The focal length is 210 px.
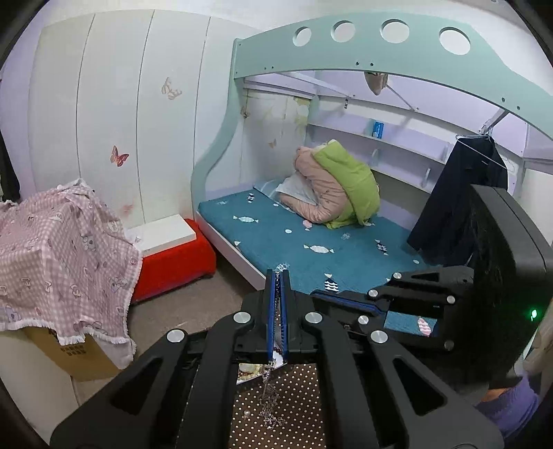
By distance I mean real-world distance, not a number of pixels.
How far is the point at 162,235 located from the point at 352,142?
1615 millimetres

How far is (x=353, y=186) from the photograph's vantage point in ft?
4.292

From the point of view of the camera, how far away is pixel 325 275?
997 millimetres

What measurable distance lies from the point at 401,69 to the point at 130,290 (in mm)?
1593

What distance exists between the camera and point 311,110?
1.815 metres

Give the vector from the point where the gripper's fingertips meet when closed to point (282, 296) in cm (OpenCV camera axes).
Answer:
(0.3, 0.1, -3.0)

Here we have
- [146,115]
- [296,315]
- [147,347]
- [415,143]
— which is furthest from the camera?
[415,143]

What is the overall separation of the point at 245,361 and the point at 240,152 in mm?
1625

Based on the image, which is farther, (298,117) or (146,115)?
(298,117)

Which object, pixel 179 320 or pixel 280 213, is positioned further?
pixel 280 213

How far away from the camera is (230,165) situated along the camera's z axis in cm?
155.1

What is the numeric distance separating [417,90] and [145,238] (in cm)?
214.9

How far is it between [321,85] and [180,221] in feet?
4.461

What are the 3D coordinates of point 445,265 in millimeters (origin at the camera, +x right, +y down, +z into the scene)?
(1099, 278, 1039)

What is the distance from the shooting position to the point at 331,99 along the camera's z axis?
5.530ft

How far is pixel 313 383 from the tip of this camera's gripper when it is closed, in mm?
333

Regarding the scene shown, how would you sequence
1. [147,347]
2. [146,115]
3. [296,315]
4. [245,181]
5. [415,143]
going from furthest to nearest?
[245,181], [415,143], [146,115], [147,347], [296,315]

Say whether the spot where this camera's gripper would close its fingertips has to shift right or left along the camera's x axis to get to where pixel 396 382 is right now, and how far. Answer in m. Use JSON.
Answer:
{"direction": "right", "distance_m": 0.037}

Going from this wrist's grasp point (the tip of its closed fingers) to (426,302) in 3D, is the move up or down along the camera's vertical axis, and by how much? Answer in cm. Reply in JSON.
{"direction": "down", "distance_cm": 2.2}

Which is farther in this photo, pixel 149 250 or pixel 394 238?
pixel 394 238

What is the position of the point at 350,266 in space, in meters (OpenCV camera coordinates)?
(0.397, 0.235, 1.070)

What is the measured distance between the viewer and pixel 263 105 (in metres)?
1.492

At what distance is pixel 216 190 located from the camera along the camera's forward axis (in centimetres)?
156.5

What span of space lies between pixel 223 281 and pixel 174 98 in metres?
1.274

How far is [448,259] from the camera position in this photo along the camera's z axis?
40.01 inches

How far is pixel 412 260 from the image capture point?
3.738 feet

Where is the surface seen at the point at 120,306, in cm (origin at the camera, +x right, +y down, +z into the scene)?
(-80.1, 43.2, 80.7)
